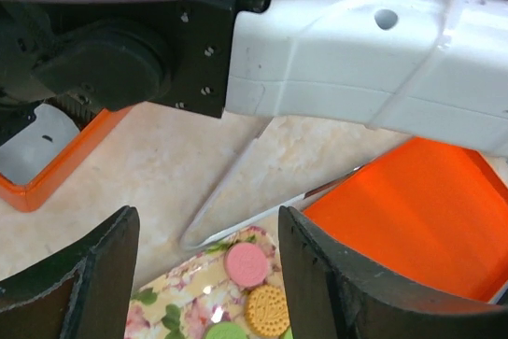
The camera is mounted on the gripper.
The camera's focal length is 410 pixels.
Not the length, the width: how wide is the pink cookie near <246, 260>? [inches] Tell me briefly.
1.7 inches wide.
How much distance separates the camera from the orange cookie near <265, 306>? [inches] Tell me briefly.
Roughly 15.4 inches.
closer one? the floral tray near <190, 299> / the orange box near <424, 211>
Tell me briefly.
Should be the floral tray.
How much distance separates the camera from the pink cookie near <246, 260>? [inches] Tell me briefly.
Depth: 16.1 inches.
